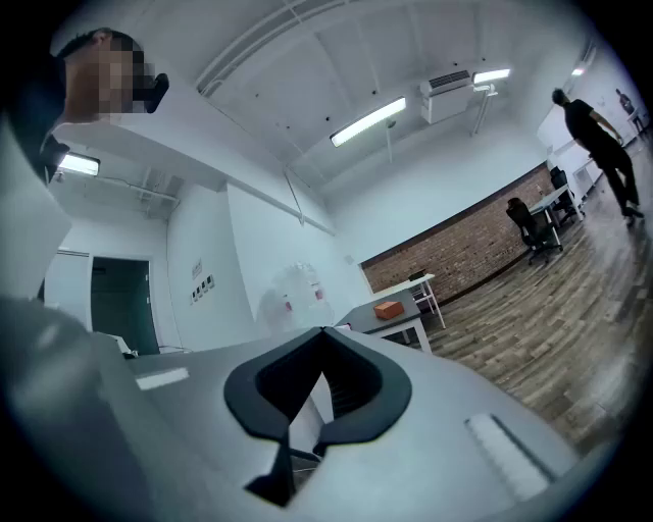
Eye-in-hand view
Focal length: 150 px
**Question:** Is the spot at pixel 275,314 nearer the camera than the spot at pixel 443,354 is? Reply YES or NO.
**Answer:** YES

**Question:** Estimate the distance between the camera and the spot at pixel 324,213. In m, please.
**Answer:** 2.96 m

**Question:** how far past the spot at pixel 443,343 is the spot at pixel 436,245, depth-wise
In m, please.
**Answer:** 1.11 m

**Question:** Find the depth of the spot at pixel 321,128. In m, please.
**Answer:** 2.00 m

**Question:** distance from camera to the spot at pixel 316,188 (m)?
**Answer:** 2.96 m

